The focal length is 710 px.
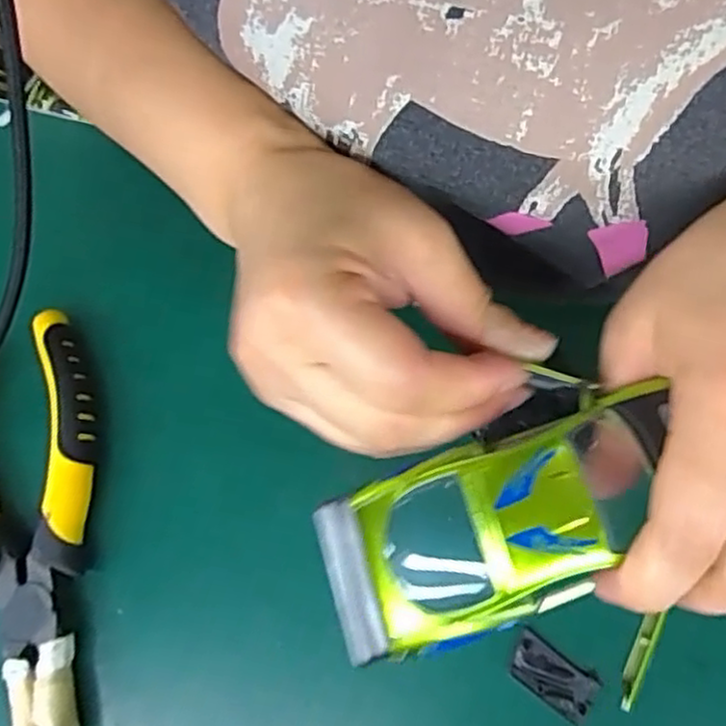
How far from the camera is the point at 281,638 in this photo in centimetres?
29.8

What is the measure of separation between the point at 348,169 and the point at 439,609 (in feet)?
0.440

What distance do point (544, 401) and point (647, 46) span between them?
0.378 ft

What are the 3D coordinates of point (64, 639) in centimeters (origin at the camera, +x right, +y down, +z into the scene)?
(-10.8, 10.0, 29.5)

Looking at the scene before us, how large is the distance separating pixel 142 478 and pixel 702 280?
23.6cm

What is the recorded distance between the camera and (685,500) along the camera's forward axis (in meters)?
0.181

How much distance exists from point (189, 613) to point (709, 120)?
0.857 ft

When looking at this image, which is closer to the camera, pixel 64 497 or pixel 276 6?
pixel 276 6

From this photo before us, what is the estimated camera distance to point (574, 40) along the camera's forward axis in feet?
0.646

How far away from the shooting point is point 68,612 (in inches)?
12.00

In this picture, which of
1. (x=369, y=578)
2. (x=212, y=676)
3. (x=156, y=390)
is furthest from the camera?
(x=156, y=390)

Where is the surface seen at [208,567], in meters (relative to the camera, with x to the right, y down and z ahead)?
(-0.059, 0.079, 0.307)

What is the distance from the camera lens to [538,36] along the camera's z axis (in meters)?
0.199

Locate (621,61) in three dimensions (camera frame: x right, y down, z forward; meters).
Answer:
(0.078, -0.090, 0.197)

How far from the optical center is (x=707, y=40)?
0.611ft

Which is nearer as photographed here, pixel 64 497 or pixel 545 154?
pixel 545 154

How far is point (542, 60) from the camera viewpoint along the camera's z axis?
7.99 inches

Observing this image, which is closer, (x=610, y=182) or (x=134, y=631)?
(x=610, y=182)

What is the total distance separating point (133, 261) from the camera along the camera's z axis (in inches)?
13.70

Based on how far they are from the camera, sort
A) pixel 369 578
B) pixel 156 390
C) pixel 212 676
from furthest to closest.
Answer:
pixel 156 390 → pixel 212 676 → pixel 369 578

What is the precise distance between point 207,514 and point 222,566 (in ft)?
0.071

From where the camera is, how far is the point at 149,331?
13.44 inches
